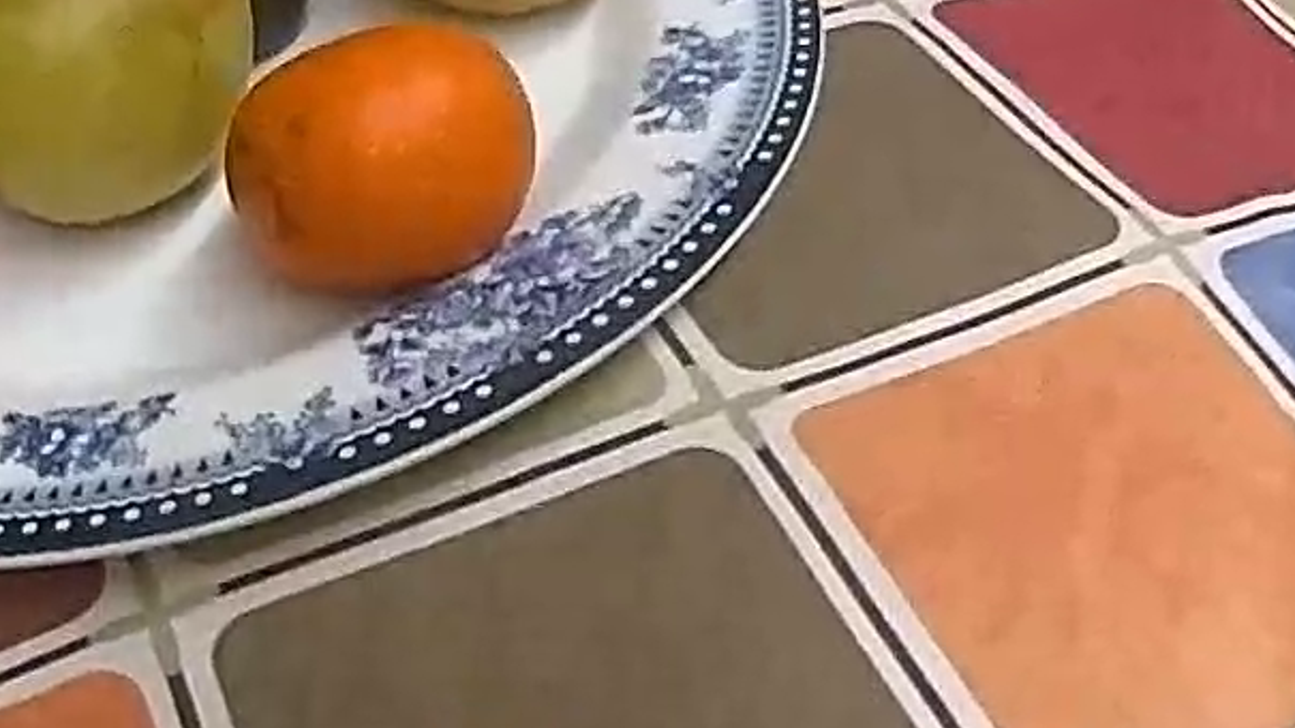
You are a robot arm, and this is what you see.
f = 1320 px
If the pear were in the middle of the frame, which direction, right or left, would the camera turn to put the oranges there instead? right
Seen from behind a backlit sign showing this photo, does the oranges appear to the right or left of the pear? left
